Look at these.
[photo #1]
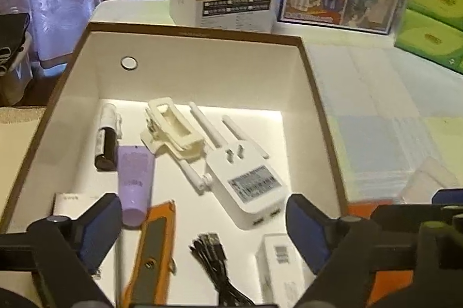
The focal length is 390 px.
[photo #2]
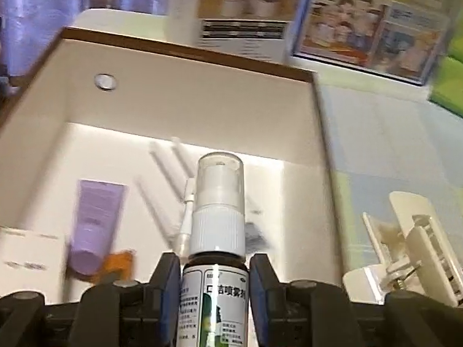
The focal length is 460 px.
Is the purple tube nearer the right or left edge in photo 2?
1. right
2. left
2
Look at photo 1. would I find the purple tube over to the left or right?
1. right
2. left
2
